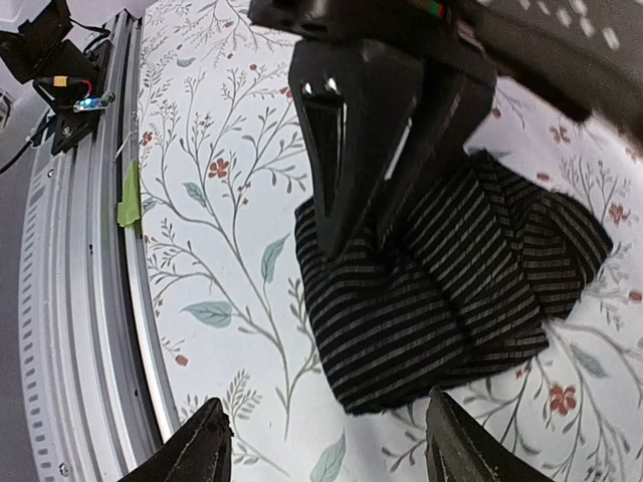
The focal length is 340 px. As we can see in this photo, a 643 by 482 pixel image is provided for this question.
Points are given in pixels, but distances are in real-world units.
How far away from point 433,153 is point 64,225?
0.29 meters

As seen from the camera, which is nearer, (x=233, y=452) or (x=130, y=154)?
(x=233, y=452)

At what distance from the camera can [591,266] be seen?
115 millimetres

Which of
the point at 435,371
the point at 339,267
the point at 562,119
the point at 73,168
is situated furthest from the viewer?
the point at 73,168

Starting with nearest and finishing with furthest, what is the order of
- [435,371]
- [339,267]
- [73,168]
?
[435,371] < [339,267] < [73,168]

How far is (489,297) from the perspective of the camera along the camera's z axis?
126mm

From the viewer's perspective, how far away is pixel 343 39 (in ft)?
0.28

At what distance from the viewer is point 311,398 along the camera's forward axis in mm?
149

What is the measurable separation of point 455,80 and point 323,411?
0.476ft

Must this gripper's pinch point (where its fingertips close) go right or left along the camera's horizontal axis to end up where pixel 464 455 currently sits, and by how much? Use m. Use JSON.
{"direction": "right", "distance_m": 0.032}

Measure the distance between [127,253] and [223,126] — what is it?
0.12 metres

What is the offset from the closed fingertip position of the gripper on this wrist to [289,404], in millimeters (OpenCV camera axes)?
(-17, 26, 56)

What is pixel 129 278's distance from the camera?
8.82 inches

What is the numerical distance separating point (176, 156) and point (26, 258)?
7.59 inches

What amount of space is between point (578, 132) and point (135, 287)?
312mm

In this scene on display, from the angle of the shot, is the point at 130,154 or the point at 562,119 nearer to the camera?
the point at 562,119

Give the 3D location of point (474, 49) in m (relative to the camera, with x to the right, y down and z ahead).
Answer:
(0.052, -0.065, 0.097)

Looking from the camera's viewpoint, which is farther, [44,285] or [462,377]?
[44,285]

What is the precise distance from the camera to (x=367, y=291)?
133 millimetres

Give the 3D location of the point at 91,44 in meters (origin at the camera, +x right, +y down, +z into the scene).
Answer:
(-0.337, -0.283, 0.366)

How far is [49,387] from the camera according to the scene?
0.18 meters

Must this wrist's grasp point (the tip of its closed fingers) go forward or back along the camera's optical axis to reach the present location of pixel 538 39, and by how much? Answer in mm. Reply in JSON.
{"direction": "back", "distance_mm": 48}

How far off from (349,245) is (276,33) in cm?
22.9

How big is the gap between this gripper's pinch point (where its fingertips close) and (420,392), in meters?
0.06

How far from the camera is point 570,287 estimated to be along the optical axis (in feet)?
0.39

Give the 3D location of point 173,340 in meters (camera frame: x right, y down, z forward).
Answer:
(-0.085, 0.058, 0.176)

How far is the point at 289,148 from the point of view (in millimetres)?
205
